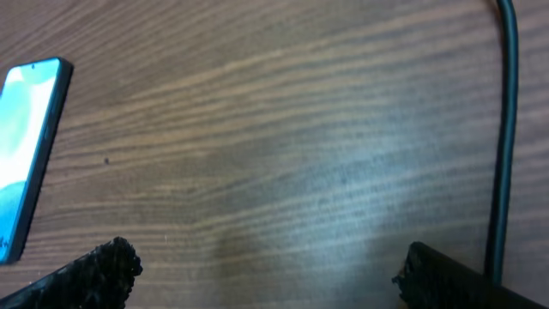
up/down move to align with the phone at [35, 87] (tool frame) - up by 2.7 cm
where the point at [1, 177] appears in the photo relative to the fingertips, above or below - above
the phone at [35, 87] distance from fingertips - 24.8 cm
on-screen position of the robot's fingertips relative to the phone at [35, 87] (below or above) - below
